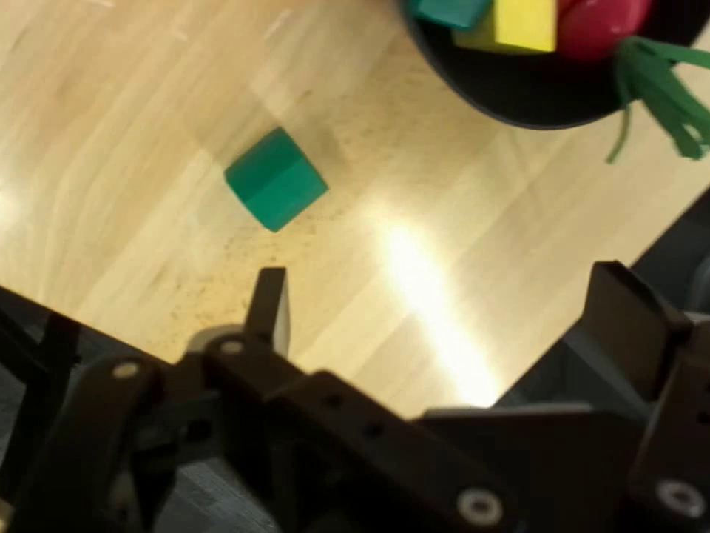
Guess how far point (648, 460) is from the lens.
Answer:
I'd estimate 72 mm.
Is the camera more than 100 mm away from point (614, 129)?
Answer:
yes
Now determine: point (549, 28) or point (302, 218), which is farther from the camera?
Answer:
I'd go with point (302, 218).
Which lies at a shorter distance from the camera: point (40, 165) or point (101, 500)?
Answer:
Point (101, 500), it seems.
Give me the range from the camera to point (597, 56).
Answer:
About 267 mm.
